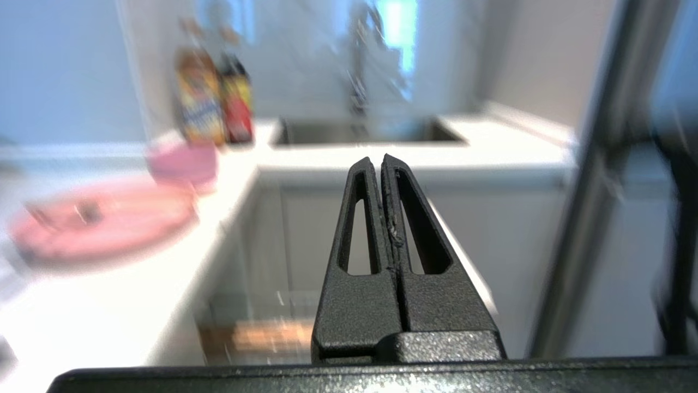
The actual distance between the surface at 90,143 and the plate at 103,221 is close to 0.290 meters.
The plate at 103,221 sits 0.444 meters from the camera.
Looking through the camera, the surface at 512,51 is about 1.020 meters away.
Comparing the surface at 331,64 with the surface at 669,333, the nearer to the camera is the surface at 669,333.
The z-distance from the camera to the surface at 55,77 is 0.591 meters.
